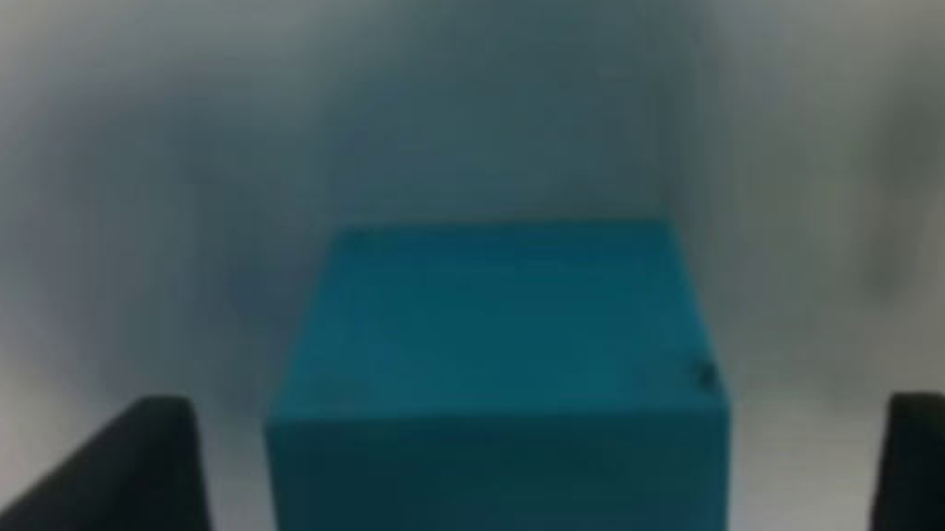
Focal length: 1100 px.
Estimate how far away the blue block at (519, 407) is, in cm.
10.0
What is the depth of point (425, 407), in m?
0.10
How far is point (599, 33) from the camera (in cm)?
12.7
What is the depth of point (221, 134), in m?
0.13
